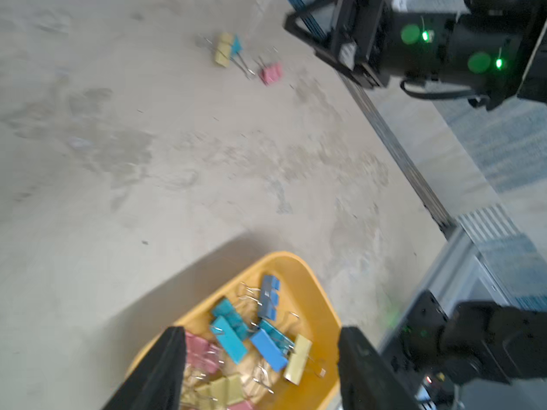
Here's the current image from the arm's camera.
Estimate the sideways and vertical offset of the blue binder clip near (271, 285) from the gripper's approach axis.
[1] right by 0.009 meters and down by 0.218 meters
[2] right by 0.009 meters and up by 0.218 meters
1
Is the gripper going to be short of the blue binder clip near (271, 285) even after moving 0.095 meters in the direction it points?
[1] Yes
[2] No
1
